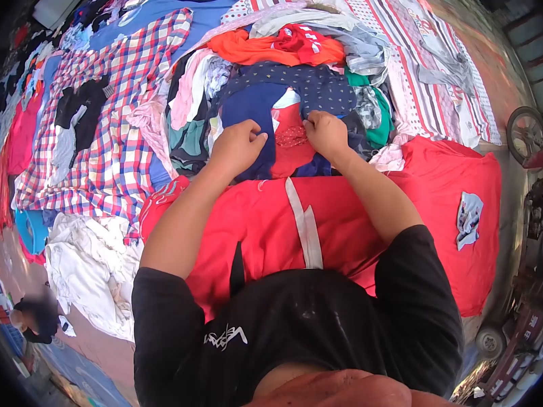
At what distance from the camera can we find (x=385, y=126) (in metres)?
0.663

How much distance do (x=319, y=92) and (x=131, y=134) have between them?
86.4 cm

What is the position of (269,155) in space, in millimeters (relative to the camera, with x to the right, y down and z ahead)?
(-8, -145, 618)

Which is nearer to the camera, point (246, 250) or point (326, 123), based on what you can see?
point (326, 123)

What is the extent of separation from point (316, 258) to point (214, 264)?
9.00 inches

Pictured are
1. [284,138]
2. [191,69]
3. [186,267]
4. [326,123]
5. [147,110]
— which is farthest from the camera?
[147,110]

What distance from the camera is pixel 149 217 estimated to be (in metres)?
0.366

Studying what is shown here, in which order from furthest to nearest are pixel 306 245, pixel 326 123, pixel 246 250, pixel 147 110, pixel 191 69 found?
pixel 147 110 > pixel 191 69 > pixel 306 245 > pixel 246 250 > pixel 326 123

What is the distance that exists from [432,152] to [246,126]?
1012mm

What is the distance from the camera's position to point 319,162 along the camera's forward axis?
0.643 meters

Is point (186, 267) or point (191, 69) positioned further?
point (191, 69)

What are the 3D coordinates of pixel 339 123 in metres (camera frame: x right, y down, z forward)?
(0.146, -0.171, 0.410)

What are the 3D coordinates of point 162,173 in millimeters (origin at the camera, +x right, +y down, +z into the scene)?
(-485, -127, 825)

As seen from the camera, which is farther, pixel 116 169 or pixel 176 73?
pixel 116 169

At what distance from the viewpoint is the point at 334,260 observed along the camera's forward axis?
1.505 feet

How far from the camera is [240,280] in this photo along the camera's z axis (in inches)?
17.10

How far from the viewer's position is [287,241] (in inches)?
20.98

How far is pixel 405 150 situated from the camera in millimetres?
730

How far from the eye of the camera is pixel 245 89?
1.931 feet

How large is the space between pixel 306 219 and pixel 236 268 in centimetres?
24.2

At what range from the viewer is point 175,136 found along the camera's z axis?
744 mm

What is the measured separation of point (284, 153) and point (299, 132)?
79mm

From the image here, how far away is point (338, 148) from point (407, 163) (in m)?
0.578
